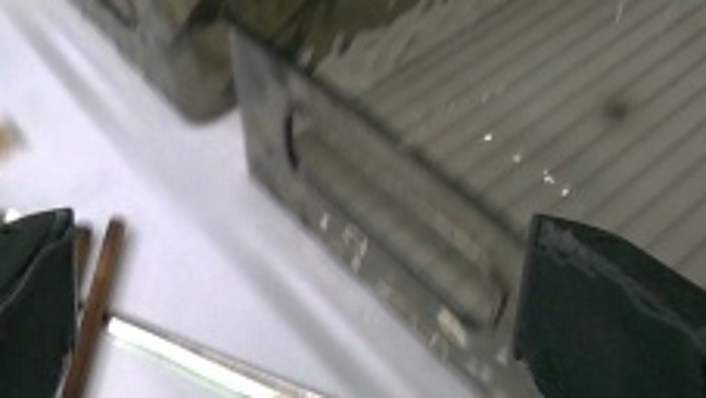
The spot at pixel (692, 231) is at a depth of 25 centimeters.
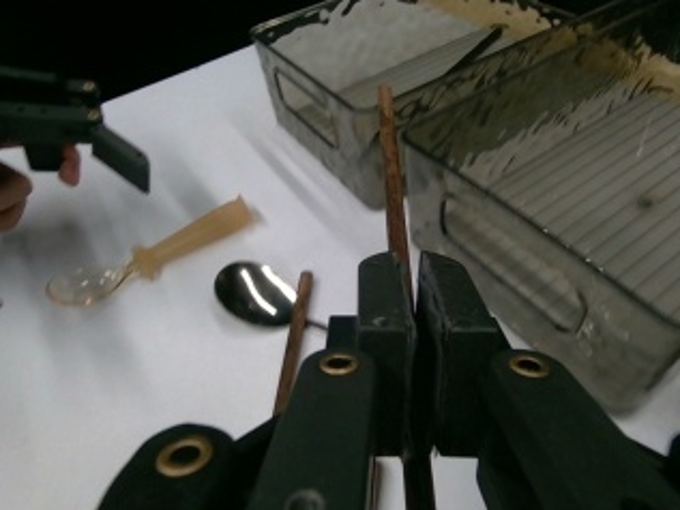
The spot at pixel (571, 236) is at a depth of 27 centimeters.
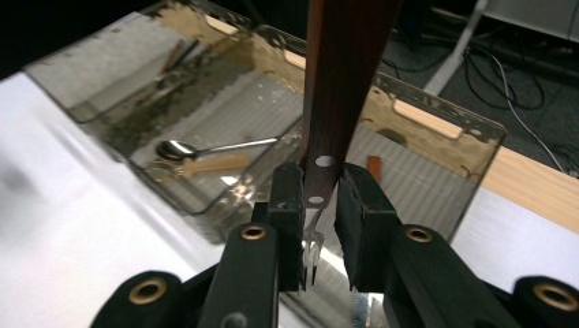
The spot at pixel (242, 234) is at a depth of 7 centimeters.
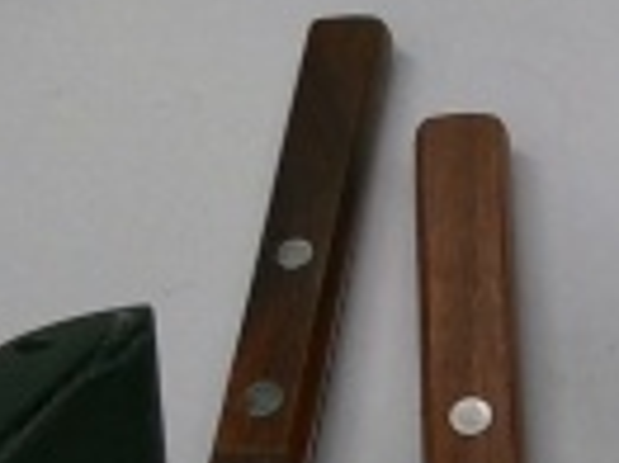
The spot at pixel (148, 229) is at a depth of 19 centimeters.
